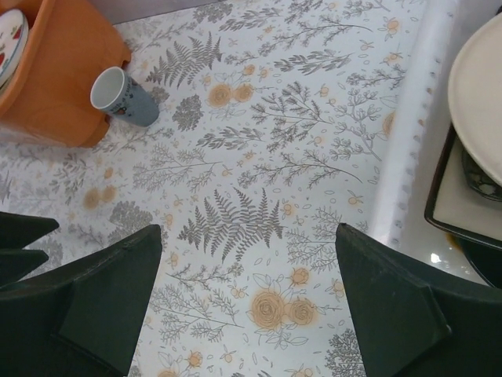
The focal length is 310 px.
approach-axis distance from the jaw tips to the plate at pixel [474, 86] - 13.1 cm
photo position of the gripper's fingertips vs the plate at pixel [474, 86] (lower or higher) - Lower
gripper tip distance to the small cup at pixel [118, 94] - 37.5 cm
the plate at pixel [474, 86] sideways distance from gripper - Right by 17.1 cm
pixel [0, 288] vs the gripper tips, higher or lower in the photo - Lower
